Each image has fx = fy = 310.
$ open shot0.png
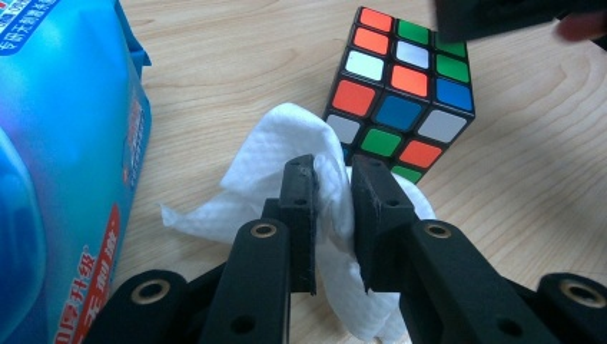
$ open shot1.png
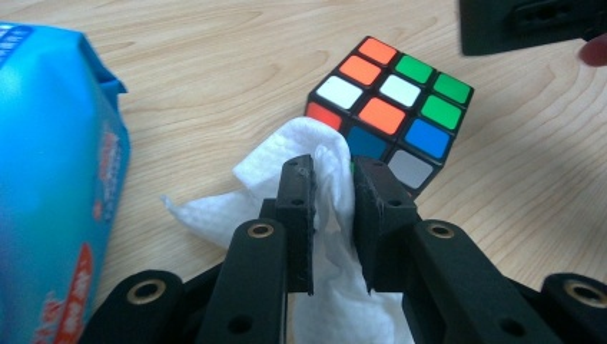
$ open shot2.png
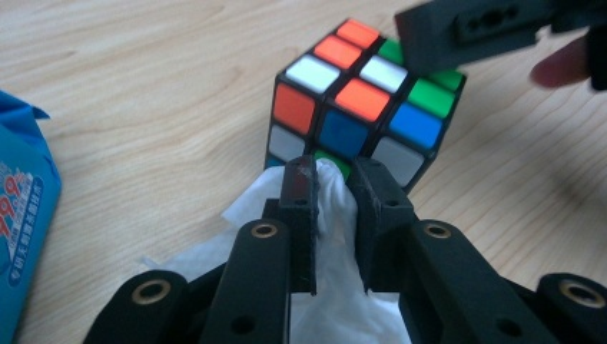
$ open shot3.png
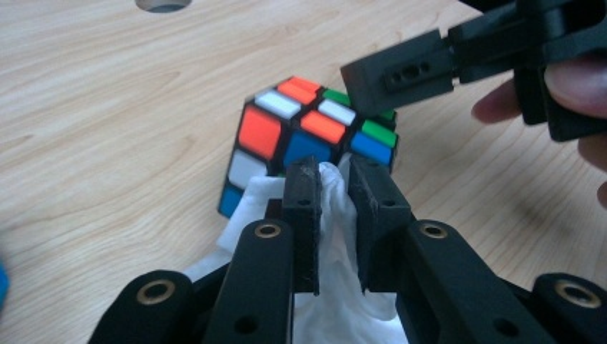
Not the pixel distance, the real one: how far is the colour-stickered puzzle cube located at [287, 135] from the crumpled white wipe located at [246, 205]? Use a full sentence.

The distance from the colour-stickered puzzle cube located at [287, 135] to the crumpled white wipe located at [246, 205] is 2.8 cm.

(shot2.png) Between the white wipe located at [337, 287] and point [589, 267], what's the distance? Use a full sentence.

The real-world distance between the white wipe located at [337, 287] and point [589, 267] is approximately 13.7 cm.

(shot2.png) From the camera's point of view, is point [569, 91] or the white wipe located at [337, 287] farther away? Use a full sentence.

Ranking the white wipe located at [337, 287] and point [569, 91] by depth, the farther comes out as point [569, 91].

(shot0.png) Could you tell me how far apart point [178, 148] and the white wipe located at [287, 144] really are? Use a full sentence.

A string stretched from point [178, 148] to the white wipe located at [287, 144] would measure 8.0 cm.

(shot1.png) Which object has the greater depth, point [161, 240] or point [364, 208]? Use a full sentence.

Of point [161, 240] and point [364, 208], the more distant from the viewpoint is point [161, 240].

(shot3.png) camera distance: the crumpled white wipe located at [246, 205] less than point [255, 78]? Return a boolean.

true

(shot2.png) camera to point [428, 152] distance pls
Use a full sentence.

Point [428, 152] lies at roughly 9.5 cm from the camera.

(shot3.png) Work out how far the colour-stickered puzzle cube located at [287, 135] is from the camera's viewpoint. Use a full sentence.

Seen from the camera, the colour-stickered puzzle cube located at [287, 135] lies at a depth of 10.5 cm.

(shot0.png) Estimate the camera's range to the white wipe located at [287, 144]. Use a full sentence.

Along the camera's viewing axis, the white wipe located at [287, 144] is 9.4 cm out.

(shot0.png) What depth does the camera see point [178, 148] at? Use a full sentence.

From where the picture was taken, point [178, 148] is about 15.1 cm away.

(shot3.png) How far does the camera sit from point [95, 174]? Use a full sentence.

The camera sees point [95, 174] at a depth of 17.3 cm.

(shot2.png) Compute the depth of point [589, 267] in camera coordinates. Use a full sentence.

Relative to the camera, point [589, 267] sits at a depth of 14.6 cm.

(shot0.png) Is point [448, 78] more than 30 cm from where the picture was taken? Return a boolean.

false

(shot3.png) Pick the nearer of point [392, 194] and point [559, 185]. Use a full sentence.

Checking point [392, 194] against point [559, 185], the one with less depth is point [392, 194].

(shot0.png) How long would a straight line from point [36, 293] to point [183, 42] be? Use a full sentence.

A string stretched from point [36, 293] to point [183, 42] would measure 16.9 cm.

